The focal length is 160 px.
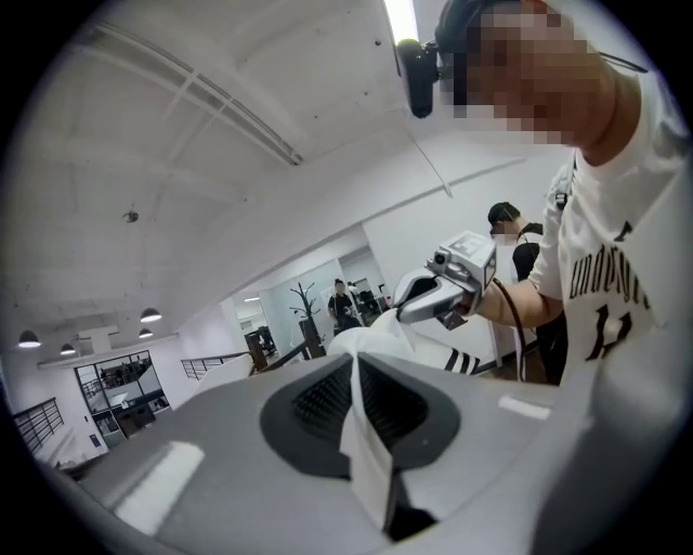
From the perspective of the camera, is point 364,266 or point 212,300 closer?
point 212,300

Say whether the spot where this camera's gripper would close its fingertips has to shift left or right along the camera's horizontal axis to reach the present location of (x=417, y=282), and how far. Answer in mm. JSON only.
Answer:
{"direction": "right", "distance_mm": 101}

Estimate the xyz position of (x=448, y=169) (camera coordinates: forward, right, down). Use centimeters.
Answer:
(152.0, 113.4, -123.4)

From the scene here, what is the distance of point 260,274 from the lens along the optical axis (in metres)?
2.44

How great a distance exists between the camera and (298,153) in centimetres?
189.2

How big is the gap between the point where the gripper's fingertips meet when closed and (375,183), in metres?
2.07

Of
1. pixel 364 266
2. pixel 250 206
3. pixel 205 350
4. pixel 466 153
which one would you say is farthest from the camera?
pixel 364 266

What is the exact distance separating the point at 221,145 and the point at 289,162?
96.0 cm

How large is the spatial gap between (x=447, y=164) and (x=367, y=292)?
644.9cm

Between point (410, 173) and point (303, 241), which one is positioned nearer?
point (410, 173)

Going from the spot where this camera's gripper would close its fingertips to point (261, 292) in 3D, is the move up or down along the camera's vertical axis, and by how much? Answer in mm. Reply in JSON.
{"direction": "down", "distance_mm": 430}

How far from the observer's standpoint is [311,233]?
2086mm

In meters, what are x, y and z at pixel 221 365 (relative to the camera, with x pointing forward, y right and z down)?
(2.131, -2.185, 1.518)

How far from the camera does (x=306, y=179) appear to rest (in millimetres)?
2072

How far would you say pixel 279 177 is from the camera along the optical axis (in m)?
2.22

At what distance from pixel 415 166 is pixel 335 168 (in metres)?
1.02

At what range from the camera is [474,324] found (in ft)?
5.07

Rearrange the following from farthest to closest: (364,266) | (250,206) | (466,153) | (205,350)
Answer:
(364,266) > (205,350) > (250,206) > (466,153)

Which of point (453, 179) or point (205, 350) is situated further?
point (205, 350)

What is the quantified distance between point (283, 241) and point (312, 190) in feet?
2.72

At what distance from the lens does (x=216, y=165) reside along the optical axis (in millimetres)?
1619

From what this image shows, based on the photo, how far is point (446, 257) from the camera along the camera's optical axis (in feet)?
0.80

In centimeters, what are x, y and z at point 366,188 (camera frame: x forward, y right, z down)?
(183.0, 19.3, -107.0)

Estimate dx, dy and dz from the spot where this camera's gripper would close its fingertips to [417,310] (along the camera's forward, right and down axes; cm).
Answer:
(9.3, 8.0, -0.8)

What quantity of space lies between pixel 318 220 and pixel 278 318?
12.520 feet

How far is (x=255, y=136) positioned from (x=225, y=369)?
3.47 metres

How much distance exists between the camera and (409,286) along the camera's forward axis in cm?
24.5
